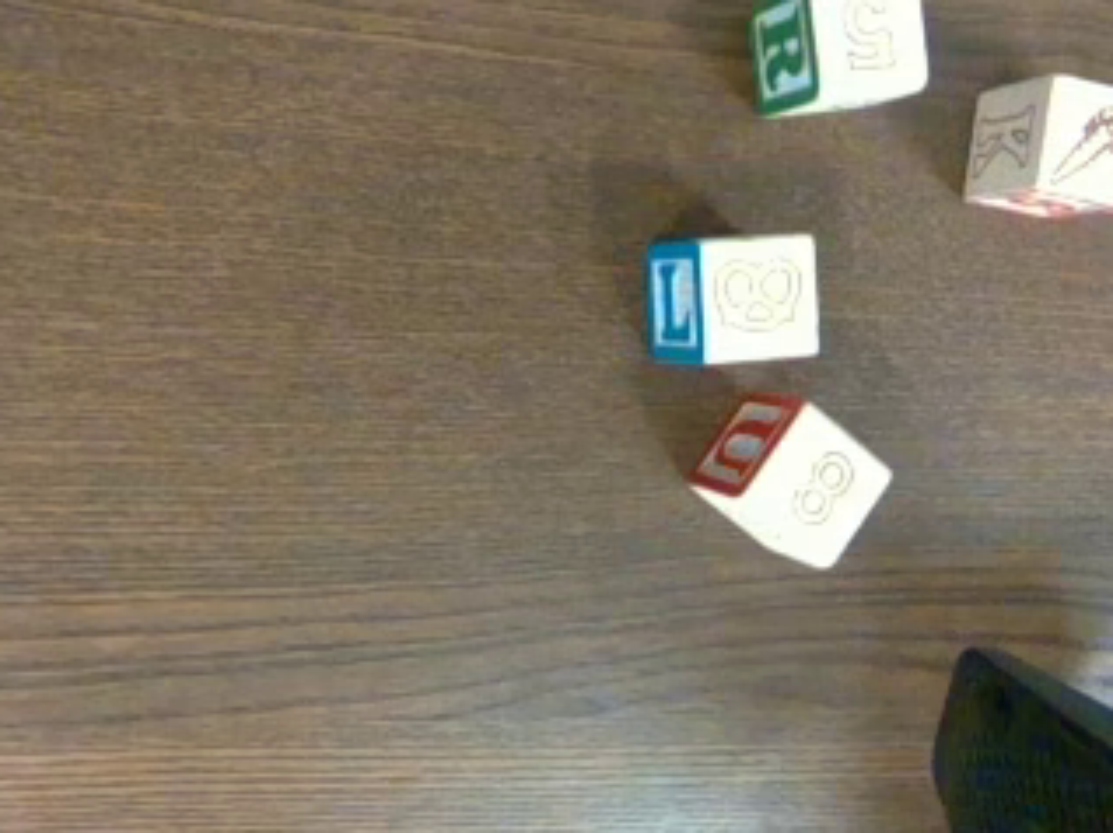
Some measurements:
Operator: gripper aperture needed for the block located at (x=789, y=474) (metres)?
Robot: 0.040 metres
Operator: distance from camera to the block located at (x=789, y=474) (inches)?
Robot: 10.8 inches
